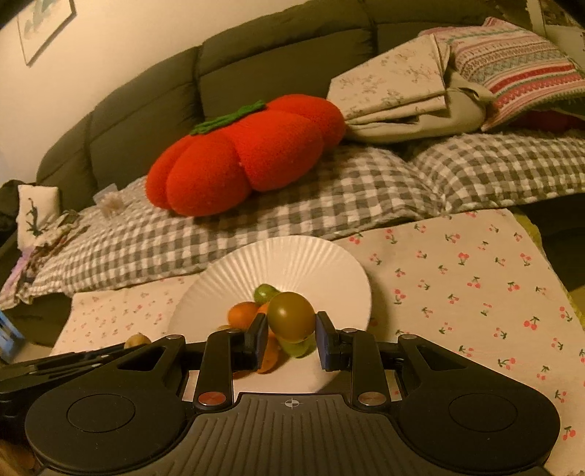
Who is nearer to the camera, the surface at (x=214, y=268) or the surface at (x=299, y=37)?
the surface at (x=214, y=268)
camera to the surface at (x=388, y=317) distance pls
24.8 cm
Which is at less depth: the surface at (x=184, y=188) or the surface at (x=297, y=339)?
the surface at (x=297, y=339)
From the camera, how far is the surface at (x=223, y=96)?
75.3 cm
Range to the surface at (x=262, y=134)?
34.0 cm
